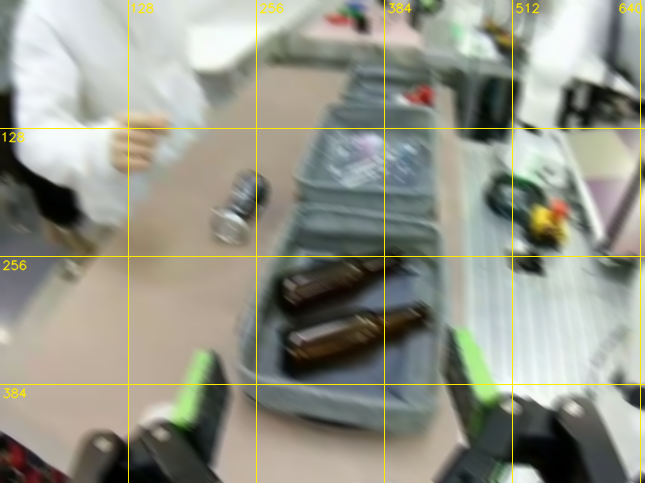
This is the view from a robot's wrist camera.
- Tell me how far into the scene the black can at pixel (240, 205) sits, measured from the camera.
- ~64.5 centimetres.
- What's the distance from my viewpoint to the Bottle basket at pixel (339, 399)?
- ~38.2 centimetres.
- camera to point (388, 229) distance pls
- ~58.4 centimetres.
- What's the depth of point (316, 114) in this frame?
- ~97.1 centimetres.
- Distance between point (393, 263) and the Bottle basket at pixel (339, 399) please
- ~24.6 centimetres.
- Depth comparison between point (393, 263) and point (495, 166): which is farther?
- Point (495, 166).
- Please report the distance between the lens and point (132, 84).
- ~72.5 centimetres.
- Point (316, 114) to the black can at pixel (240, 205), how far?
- ~43.1 centimetres.
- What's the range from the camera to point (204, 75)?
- ~137.6 centimetres.
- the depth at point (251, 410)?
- ~44.4 centimetres.
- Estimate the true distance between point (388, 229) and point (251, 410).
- ~31.3 centimetres.
